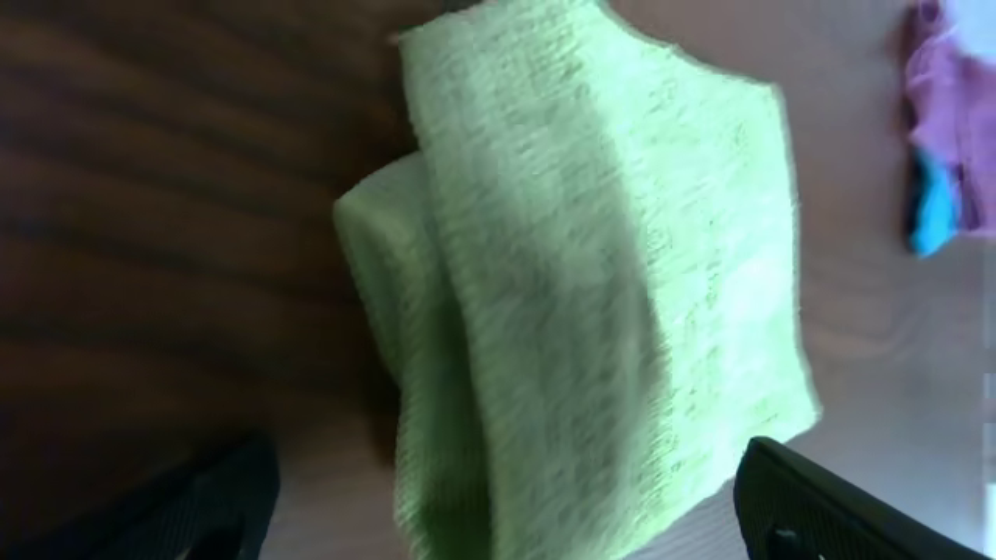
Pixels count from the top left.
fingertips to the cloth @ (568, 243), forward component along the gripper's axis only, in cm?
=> 2.2 centimeters
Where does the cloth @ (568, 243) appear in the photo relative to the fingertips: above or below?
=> above
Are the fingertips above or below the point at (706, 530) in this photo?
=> above
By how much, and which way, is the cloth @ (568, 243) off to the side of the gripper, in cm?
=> right by 1.4 centimeters
